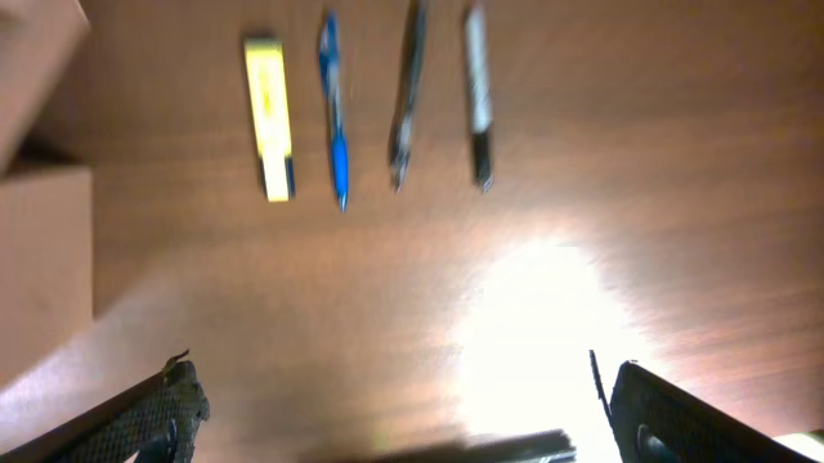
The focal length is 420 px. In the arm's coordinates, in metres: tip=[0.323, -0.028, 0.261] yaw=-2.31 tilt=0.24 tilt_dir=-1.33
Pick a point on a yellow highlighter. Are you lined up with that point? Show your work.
Yellow highlighter: pixel (264, 49)
Going straight down, the gripper lands at: (366, 201)
Offset right in the image ≈ -0.073 m
Offset up in the image ≈ 0.115 m
Image right, in the arm's axes = (cos(yaw), sin(yaw)) = (cos(-2.31), sin(-2.31)) = (-0.674, -0.739)
Image up, in the arm's axes = (-sin(yaw), cos(yaw)) = (0.739, -0.674)
Move = offset right × image right + offset up × image up = -0.073 × (-0.674, -0.739) + 0.115 × (0.739, -0.674) = (0.134, -0.024) m
Goal = tip + move = (0.323, -0.028) + (0.134, -0.024) = (0.457, -0.052) m
Distance to move = √(0.134² + (-0.024)²) = 0.136 m
Lined up (within 0.02 m)? 0.136 ≥ 0.02, so no
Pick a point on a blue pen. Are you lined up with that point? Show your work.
Blue pen: pixel (330, 57)
Going straight down, the gripper lands at: (366, 201)
Offset right in the image ≈ -0.025 m
Offset up in the image ≈ 0.112 m
Image right, in the arm's axes = (cos(yaw), sin(yaw)) = (cos(-2.31), sin(-2.31)) = (-0.674, -0.739)
Image up, in the arm's axes = (-sin(yaw), cos(yaw)) = (0.739, -0.674)
Move = offset right × image right + offset up × image up = -0.025 × (-0.674, -0.739) + 0.112 × (0.739, -0.674) = (0.100, -0.057) m
Goal = tip + move = (0.323, -0.028) + (0.100, -0.057) = (0.423, -0.085) m
Distance to move = √(0.100² + (-0.057)²) = 0.115 m
Lined up (within 0.02 m)? 0.115 ≥ 0.02, so no
